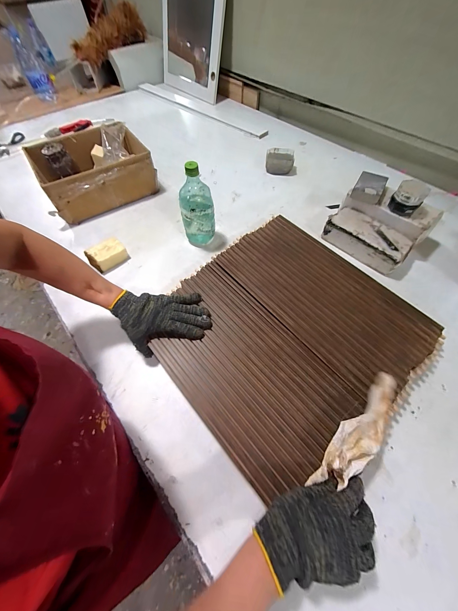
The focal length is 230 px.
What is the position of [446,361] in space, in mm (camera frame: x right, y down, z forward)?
(466, 120, 497)

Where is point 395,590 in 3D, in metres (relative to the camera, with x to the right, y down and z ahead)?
(0.233, 0.398, 0.324)

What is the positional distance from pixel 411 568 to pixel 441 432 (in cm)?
21.3

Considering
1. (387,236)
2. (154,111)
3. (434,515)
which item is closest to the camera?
(434,515)

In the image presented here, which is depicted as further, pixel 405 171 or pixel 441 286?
pixel 405 171

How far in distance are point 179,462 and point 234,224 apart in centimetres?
61.8

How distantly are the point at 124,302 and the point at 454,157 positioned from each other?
3.611 ft

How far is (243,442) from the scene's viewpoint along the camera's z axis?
371 millimetres

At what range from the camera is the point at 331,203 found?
30.26 inches

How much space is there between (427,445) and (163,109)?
1.60 meters

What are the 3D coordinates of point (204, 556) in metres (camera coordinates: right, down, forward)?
(-0.035, 0.364, 0.337)

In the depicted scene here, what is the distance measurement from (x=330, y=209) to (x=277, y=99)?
2.503 ft

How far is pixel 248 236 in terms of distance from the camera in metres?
0.62

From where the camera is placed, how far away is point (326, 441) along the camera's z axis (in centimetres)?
36.5

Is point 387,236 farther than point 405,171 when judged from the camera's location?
No

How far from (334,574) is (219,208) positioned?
806 mm

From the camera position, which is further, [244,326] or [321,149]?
[321,149]

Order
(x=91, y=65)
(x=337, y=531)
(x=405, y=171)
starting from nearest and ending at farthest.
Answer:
(x=337, y=531)
(x=405, y=171)
(x=91, y=65)

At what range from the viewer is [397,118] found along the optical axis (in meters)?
1.14

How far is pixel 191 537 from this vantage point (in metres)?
0.35

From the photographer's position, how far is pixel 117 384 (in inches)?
18.23

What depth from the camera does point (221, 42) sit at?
129.9 centimetres

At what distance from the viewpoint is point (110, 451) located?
0.891ft
